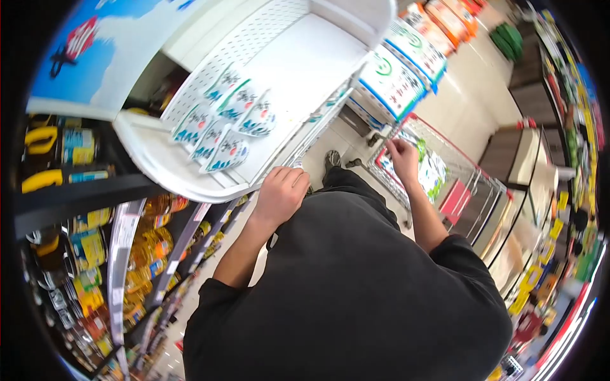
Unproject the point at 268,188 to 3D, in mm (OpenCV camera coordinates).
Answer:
(-89, -11, 386)

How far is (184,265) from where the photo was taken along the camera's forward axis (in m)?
1.031

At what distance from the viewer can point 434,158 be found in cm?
101.3

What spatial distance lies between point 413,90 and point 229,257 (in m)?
1.222

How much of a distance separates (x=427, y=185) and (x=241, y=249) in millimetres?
1024

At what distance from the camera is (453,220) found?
90.6 cm

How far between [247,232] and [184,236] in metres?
0.420

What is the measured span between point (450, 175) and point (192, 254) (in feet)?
5.830

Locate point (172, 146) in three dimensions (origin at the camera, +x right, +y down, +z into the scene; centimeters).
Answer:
(-34.7, -11.9, 38.6)

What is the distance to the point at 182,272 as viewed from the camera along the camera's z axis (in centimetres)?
104.4

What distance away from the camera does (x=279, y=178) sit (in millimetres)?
388

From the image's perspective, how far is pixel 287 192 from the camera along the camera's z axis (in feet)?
1.232

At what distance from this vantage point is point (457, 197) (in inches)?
33.68

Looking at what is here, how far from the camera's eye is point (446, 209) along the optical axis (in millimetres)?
890

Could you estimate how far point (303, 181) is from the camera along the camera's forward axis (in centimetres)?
40.0

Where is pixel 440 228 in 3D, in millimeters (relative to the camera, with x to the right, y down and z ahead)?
(316, 84, 401)
